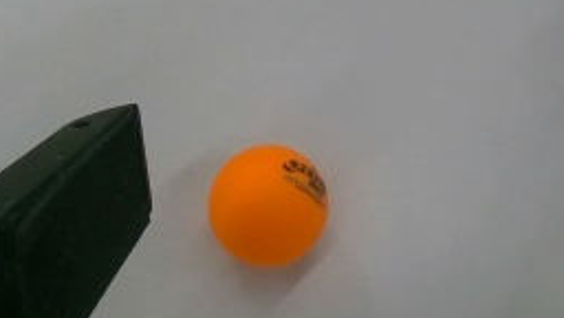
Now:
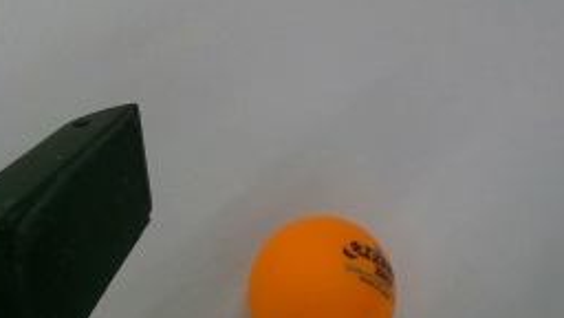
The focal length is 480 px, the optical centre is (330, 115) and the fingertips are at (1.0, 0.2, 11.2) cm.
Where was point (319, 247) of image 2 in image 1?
[265, 166]
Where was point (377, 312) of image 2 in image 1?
[311, 215]
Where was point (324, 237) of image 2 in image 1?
[270, 158]
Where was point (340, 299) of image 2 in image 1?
[280, 204]
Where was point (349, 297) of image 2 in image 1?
[287, 202]
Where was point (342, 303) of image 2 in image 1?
[282, 207]
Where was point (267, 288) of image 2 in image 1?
[224, 198]
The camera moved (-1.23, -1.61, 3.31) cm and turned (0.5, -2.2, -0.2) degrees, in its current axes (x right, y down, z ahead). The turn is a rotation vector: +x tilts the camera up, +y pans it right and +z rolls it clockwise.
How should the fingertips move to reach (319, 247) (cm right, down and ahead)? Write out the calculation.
Match in image 1: (265, 166)
Lens distortion: small
With the camera's turn undone = (265, 166) rotated by (-0.5, 2.2, 0.2) degrees = (283, 170)
Disparity in y = 170 - 247 = -77 px
Pixels from centre = 170 - 115 = 55 px
Depth = (focal length × move down - pixels from centre × move ahead) / disparity = (480 × (-1.61) - 55 × 3.31) / (-77) = (-772.8 - 182.05) / (-77) = -954.85 / (-77) = 12.4 cm
Right of the camera = (x - centre x) × depth / focal length = (319 - 330) × 12.4 / 480 = -0.3 cm
Down from the camera = (y - centre y) × depth / focal length = (247 - 115) × 12.4 / 480 = 3.4 cm
From the fingertips = (right, down, depth) - fingertips = (-0.3, 3.4, 12.4) - (1.0, 0.2, 11.2) = (-1.3, 3.2, 1.2) cm
Between the fingers? no
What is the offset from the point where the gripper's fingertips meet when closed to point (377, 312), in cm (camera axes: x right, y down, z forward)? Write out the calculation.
Match in image 1: (311, 215)
Lens distortion: small
With the camera's turn undone = (311, 215) rotated by (-0.5, 2.2, 0.2) degrees = (329, 219)
Disparity in y = 219 - 312 = -93 px
Pixels from centre = 219 - 115 = 104 px
Depth = (focal length × move down - pixels from centre × move ahead) / disparity = (480 × (-1.61) - 104 × 3.31) / (-93) = (-772.8 - 344.24) / (-93) = -1117.04 / (-93) = 12.0 cm
Right of the camera = (x - centre x) × depth / focal length = (377 - 330) × 12.0 / 480 = 1.2 cm
Down from the camera = (y - centre y) × depth / focal length = (312 - 115) × 12.0 / 480 = 4.9 cm
From the fingertips = (right, down, depth) - fingertips = (1.2, 4.9, 12.0) - (1.0, 0.2, 11.2) = (0.2, 4.7, 0.8) cm
Between the fingers? no
